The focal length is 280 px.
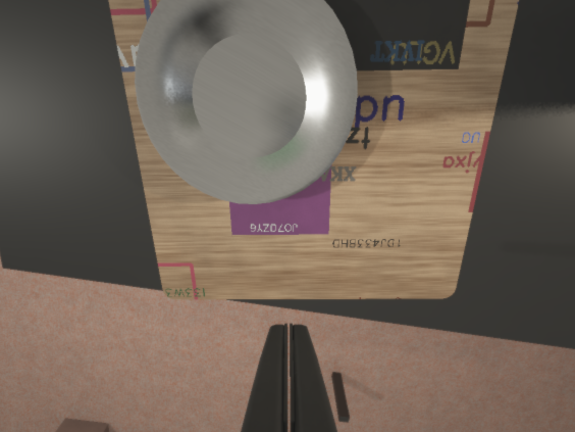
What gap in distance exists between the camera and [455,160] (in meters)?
0.216

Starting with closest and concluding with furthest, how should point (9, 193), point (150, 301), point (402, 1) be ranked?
point (402, 1) < point (9, 193) < point (150, 301)

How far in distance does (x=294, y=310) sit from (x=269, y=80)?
1264 millimetres

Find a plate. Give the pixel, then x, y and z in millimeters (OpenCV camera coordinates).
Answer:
(246, 83), at (-29, -94, 195)

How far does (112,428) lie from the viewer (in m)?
1.623

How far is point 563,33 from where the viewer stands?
0.187 meters

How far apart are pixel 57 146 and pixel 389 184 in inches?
10.46

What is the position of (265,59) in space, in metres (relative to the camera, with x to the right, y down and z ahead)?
(-0.015, -0.108, 0.190)

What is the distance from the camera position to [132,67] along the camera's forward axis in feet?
0.642

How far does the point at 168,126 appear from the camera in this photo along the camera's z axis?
0.196 metres

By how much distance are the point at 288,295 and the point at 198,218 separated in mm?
109

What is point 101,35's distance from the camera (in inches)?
7.44

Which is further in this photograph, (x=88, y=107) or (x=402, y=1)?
(x=88, y=107)

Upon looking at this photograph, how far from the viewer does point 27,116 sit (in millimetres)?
208

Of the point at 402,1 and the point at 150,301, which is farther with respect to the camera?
the point at 150,301

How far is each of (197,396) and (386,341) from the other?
107.0cm

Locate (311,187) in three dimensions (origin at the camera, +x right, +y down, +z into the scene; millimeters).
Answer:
(20, -23, 224)

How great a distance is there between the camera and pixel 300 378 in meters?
0.096
